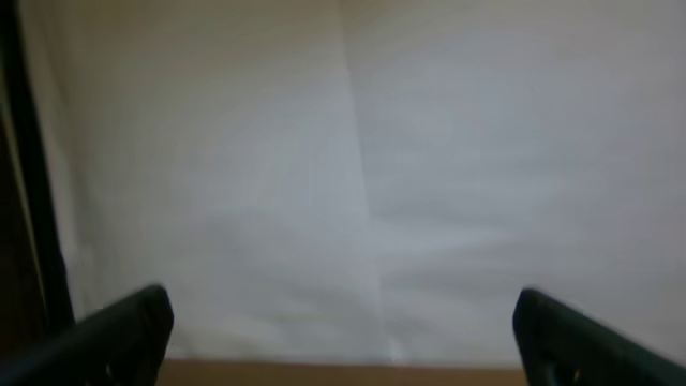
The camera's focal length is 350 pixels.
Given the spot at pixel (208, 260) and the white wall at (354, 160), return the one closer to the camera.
The white wall at (354, 160) is nearer the lens.
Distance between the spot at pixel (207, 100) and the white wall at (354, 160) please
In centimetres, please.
I get 35.3 centimetres.
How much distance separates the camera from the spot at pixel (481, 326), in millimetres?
It's 631 millimetres away.
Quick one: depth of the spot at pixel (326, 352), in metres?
The depth is 0.757 metres.
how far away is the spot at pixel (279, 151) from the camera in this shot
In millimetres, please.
Somewhere near 718 millimetres.
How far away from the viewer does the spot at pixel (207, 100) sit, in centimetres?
It's about 75.5 centimetres away.
